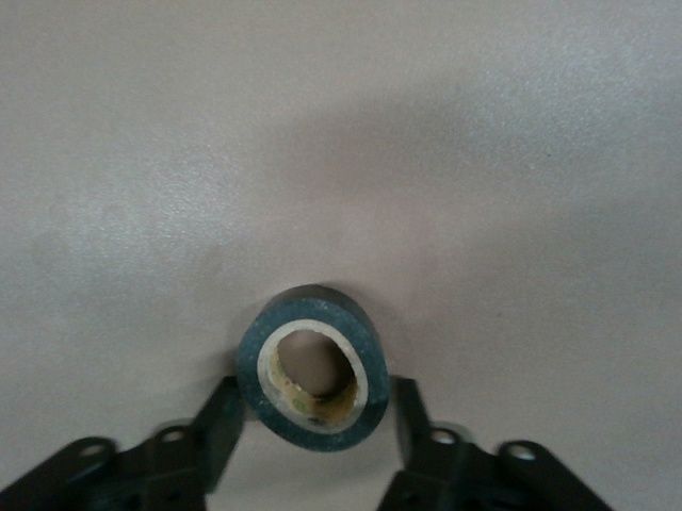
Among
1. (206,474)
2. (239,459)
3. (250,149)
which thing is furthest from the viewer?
(239,459)

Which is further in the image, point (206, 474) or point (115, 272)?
point (115, 272)

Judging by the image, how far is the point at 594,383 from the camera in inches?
5.94

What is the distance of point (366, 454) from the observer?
156 mm

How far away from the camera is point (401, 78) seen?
0.131 metres

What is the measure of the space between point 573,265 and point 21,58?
193 millimetres

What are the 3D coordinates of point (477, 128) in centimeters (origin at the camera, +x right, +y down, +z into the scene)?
(4.3, -4.3, 13.4)

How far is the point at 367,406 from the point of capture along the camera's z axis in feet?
0.433

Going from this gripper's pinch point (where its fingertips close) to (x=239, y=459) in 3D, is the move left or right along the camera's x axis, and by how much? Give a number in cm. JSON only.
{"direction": "left", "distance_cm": 3.0}

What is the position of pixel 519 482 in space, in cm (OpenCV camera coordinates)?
(4.1, 5.2, 9.6)

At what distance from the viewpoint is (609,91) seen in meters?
0.132

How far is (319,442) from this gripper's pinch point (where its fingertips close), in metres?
0.029

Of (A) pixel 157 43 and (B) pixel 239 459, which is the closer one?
(A) pixel 157 43

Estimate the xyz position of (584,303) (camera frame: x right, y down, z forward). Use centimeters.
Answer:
(8.5, 1.6, 14.5)

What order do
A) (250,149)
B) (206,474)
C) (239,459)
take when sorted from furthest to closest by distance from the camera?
(239,459), (250,149), (206,474)

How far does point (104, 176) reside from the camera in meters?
0.136

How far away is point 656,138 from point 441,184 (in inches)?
2.84

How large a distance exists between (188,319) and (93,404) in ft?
0.163

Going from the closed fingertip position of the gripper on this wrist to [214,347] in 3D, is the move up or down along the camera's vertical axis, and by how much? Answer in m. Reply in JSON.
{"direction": "up", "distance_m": 0.031}

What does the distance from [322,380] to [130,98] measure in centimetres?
11.4

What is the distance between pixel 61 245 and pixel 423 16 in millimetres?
141

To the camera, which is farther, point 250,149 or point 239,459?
point 239,459

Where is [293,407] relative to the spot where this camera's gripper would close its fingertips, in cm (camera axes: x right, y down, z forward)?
(-0.7, -1.3, -2.6)

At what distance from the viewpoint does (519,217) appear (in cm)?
13.9

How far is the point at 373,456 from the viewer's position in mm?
156

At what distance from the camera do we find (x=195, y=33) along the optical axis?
0.128 metres

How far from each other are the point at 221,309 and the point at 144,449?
4.9cm
